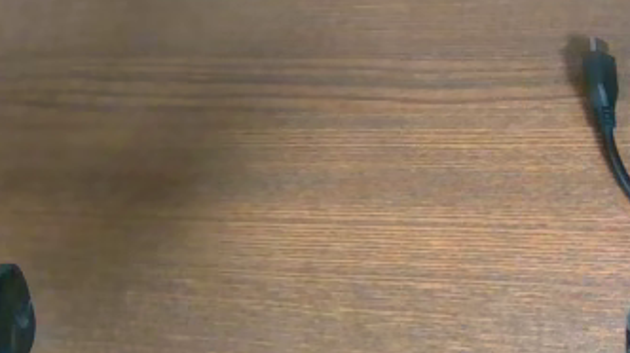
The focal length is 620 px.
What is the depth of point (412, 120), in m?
0.360
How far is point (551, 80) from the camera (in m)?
0.356
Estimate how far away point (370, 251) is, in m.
0.332
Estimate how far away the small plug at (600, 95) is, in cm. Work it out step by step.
True span ≈ 4.9 cm
Edges: (600, 40), (600, 126)
Span in pixels = 126 - 40 = 86 px
Depth = focal length * true span / span in pixels = 620 * 4.9 / 86 = 35.3 cm
